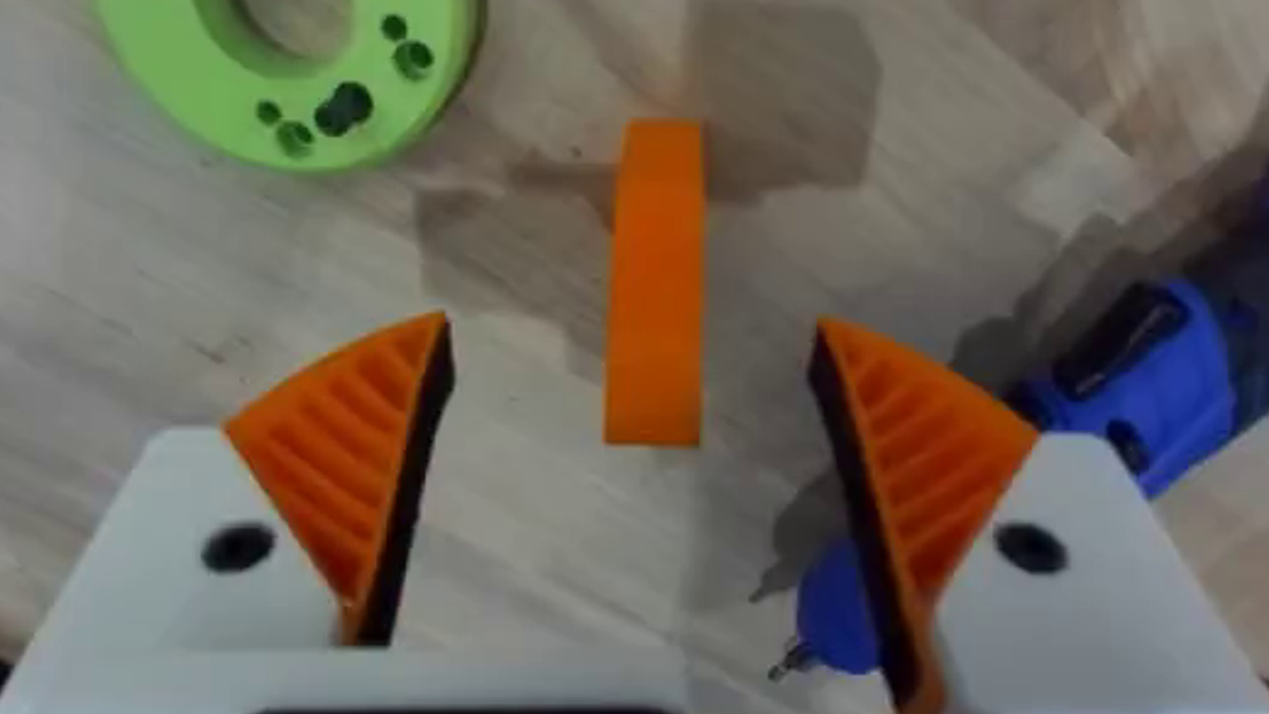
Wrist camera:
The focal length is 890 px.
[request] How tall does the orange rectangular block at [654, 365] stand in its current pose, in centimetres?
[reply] 9.0 centimetres.
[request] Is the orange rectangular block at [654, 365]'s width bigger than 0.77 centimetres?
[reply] Yes.
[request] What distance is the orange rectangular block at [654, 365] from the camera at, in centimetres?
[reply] 17.7 centimetres.
